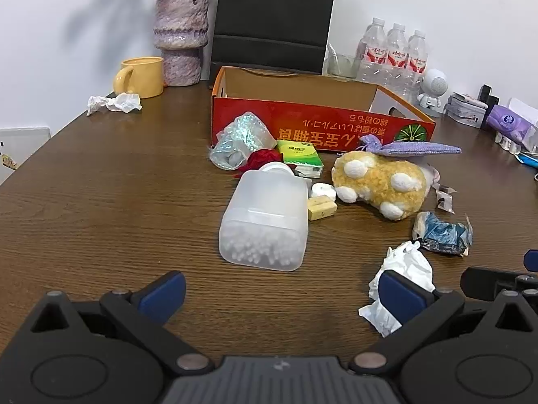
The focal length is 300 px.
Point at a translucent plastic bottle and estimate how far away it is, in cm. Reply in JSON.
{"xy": [266, 219], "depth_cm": 22.2}
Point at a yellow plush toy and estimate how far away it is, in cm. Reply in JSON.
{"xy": [381, 181], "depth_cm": 29.7}
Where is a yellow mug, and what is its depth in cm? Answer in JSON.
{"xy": [139, 75], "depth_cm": 53.6}
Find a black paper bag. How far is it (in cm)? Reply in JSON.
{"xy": [274, 13], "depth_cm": 58.3}
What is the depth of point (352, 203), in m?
0.331
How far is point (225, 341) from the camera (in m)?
0.180
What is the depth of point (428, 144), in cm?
31.3
